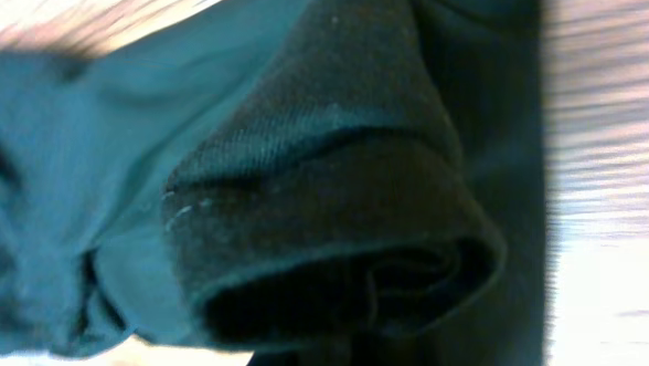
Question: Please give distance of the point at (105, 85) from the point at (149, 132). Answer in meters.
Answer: 0.031

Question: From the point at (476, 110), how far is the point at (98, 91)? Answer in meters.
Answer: 0.176

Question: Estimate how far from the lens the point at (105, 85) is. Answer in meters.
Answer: 0.173

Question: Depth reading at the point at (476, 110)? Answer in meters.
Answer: 0.135

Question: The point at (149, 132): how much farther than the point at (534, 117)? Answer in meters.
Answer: 0.047

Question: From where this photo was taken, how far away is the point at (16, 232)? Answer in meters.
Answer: 0.225

